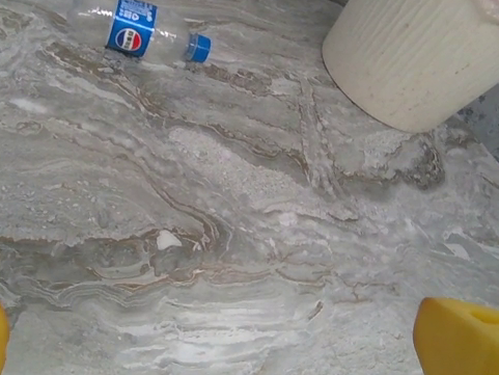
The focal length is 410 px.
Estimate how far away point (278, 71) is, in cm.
55.7
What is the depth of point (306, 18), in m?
0.68
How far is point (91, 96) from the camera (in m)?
0.41
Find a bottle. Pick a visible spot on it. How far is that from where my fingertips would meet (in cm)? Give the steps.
Where the fingertips would meet: at (208, 323), depth ≈ 9.3 cm
Bottle: at (109, 18), depth ≈ 41.9 cm
Forward = object depth - fingertip depth = 41.9 - 9.3 = 32.6 cm
Right of the fingertips ≈ -9.8 cm
Down from the fingertips ≈ -19.2 cm
Straight-line distance = √(forward² + right² + down²) = √(32.6² + (-9.8)² + (-19.2)²) = 39.1 cm
